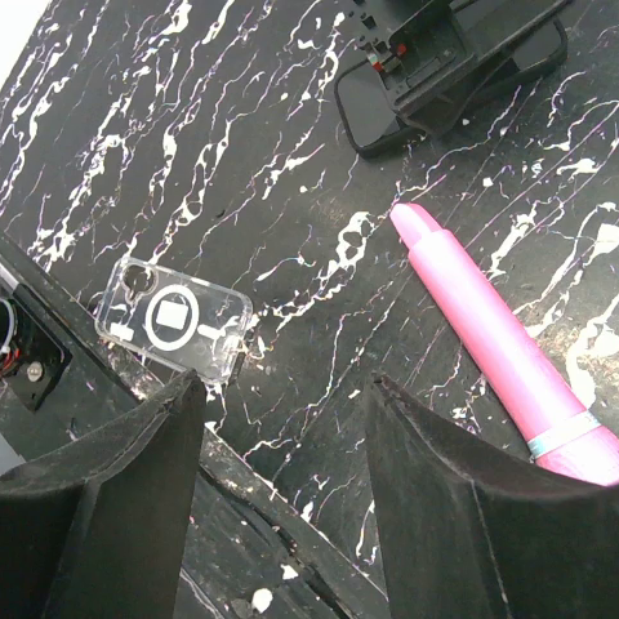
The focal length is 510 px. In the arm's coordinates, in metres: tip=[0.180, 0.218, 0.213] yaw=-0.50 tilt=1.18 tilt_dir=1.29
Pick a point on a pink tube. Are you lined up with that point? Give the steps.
Pink tube: at (569, 444)
Spot straight below the gripper: (431, 417)
Error right in the picture: about 0.076 m
Error up in the picture: about -0.018 m
Picture right, in the arm's axes = (cos(yaw), sin(yaw)) = (cos(-0.50), sin(-0.50)) = (0.878, -0.479)
Picture up, in the arm's axes = (-sin(yaw), cos(yaw)) = (0.479, 0.878)
Move = error right * picture right + error up * picture up = 0.076 * (0.878, -0.479) + (-0.018) * (0.479, 0.878) = (0.058, -0.052) m
New position = tip + move = (0.180, 0.218) + (0.058, -0.052) = (0.238, 0.166) m
Distance to move = sqrt(0.058^2 + (-0.052)^2) = 0.078 m
Lined up (within 0.02 m)? 0.078 >= 0.02, so no
